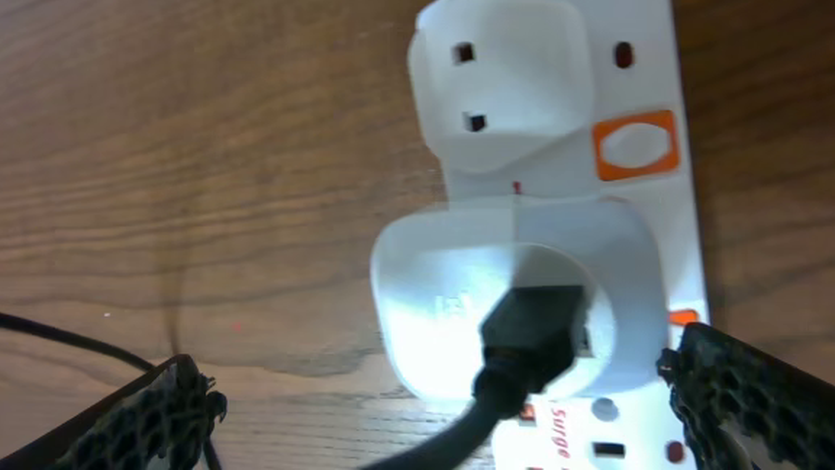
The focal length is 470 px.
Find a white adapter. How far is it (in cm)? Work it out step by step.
Pixel: (547, 77)
Edge pixels: (403, 218), (694, 216)
Apparent size = √((694 - 403)² + (218 - 216)²) = 291 px
Physical size ≈ 7.7 cm
Distance = focal length · physical size / apparent size = 470 · 7.7 / 291 = 12.4 cm
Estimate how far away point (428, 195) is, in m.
0.168
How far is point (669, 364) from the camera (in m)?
0.096
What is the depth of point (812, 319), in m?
0.135
